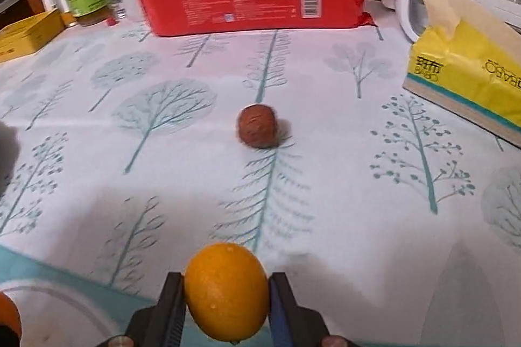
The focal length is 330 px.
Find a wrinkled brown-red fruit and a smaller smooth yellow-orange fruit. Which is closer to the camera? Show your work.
Wrinkled brown-red fruit: at (255, 125), depth ≈ 22.0 cm
Smaller smooth yellow-orange fruit: at (225, 288), depth ≈ 10.3 cm
Compare the depths: 10.3 < 22.0
Closer to the camera: smaller smooth yellow-orange fruit
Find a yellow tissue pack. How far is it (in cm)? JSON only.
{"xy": [459, 69], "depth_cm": 20.9}
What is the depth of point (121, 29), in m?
0.451
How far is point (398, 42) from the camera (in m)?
0.325
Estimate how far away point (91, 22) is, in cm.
50.1
